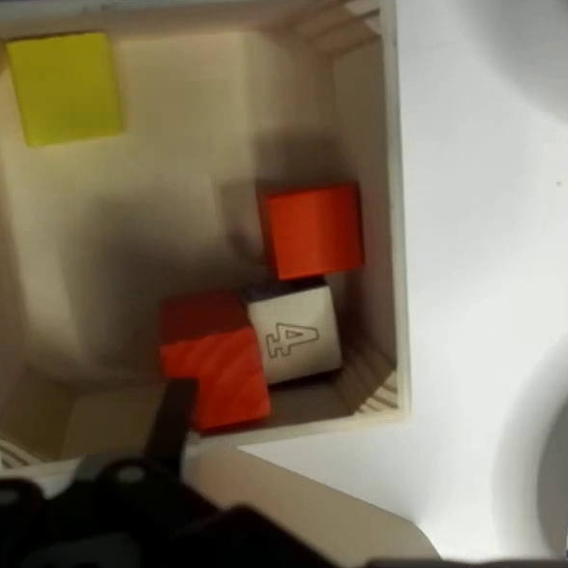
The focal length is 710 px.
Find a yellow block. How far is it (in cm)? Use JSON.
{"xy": [67, 89], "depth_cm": 21.6}
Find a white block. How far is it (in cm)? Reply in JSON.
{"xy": [295, 333], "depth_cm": 24.5}
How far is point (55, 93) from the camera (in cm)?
21.5
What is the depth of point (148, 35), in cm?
23.5
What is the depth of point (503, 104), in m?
0.268
